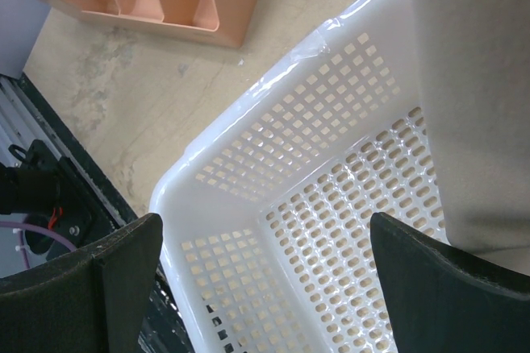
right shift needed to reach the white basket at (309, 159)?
Yes.
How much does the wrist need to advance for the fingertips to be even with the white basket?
4.9 inches.
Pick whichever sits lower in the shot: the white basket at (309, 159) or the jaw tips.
The jaw tips.
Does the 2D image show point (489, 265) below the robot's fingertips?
Yes.
